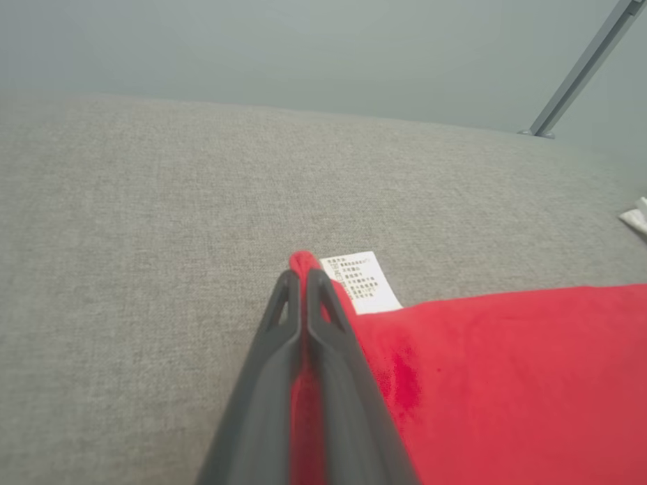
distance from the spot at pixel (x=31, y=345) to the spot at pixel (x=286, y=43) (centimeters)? roughly 45.6 centimeters
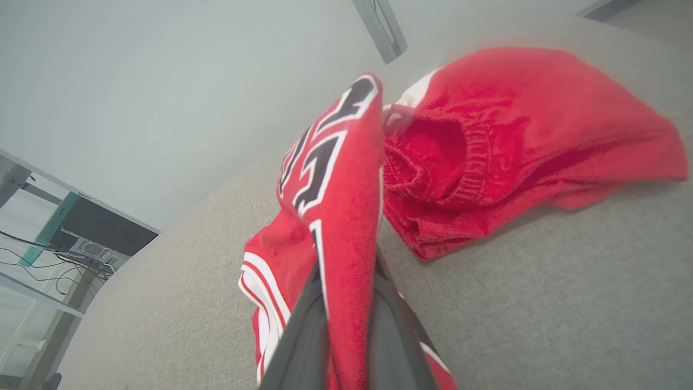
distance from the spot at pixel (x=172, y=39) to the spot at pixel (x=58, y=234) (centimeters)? roughly 100.6 centimeters
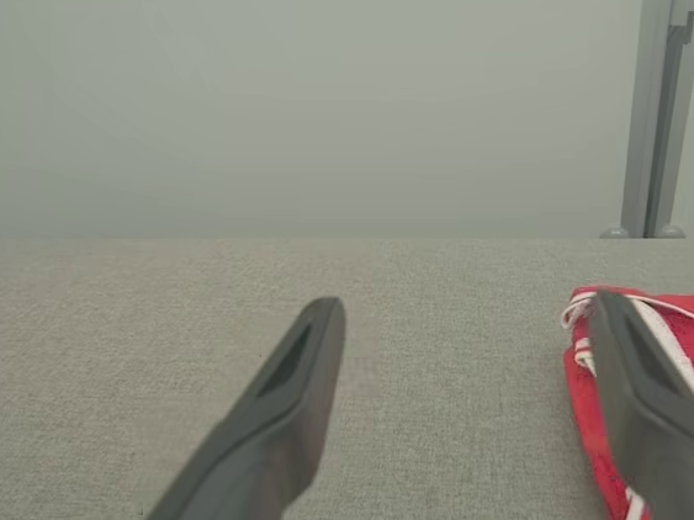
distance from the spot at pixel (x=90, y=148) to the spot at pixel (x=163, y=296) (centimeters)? roughly 45.2 centimeters
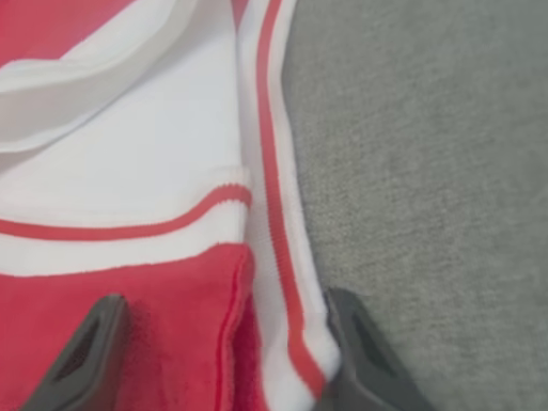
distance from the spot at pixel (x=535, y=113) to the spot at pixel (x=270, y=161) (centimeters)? roughly 5.2 centimeters
